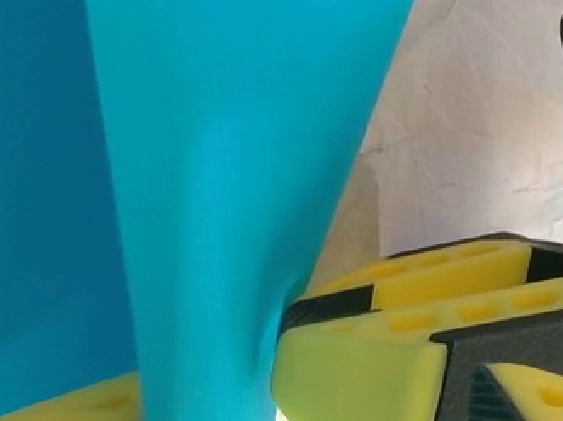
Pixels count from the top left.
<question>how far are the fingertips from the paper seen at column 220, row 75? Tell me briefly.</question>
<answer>Looks like 59 mm.</answer>
